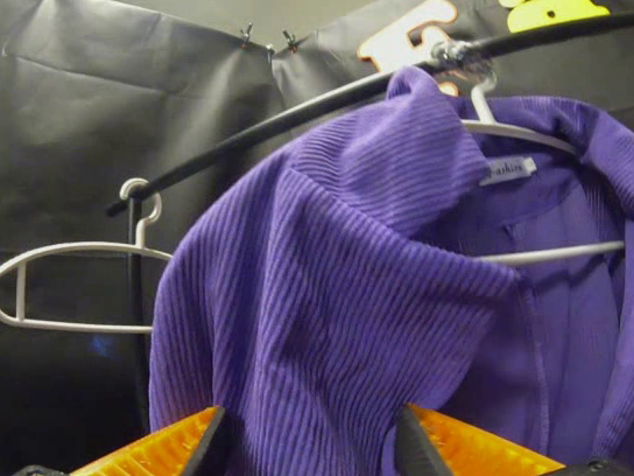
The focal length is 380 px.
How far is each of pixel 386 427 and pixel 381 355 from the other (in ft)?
0.11

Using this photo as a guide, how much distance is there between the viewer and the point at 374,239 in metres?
0.12

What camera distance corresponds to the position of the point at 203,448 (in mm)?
94

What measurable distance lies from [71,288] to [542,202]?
54.3 centimetres

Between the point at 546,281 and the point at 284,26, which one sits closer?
the point at 546,281

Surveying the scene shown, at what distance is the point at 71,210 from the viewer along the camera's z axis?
0.47m

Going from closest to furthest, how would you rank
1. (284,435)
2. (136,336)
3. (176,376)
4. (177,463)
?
1. (177,463)
2. (284,435)
3. (176,376)
4. (136,336)

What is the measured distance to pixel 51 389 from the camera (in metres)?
0.36

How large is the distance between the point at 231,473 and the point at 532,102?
11.63 inches

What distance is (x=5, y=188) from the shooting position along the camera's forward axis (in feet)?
1.28

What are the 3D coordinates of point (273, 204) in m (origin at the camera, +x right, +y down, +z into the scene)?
(-0.017, -0.015, 0.146)

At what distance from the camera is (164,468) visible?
8.0 centimetres

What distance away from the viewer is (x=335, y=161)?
151 millimetres

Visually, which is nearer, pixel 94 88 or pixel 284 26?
pixel 94 88

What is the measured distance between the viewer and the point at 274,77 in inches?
36.00

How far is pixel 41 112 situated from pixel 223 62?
49.9 centimetres

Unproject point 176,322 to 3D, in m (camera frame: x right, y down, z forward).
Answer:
(-0.055, 0.038, 0.134)

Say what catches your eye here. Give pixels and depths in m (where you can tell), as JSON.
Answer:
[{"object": "purple ribbed shirt", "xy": [357, 301], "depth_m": 0.128}, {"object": "empty white hanger", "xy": [64, 284]}, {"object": "black rail", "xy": [262, 128], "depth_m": 0.299}]
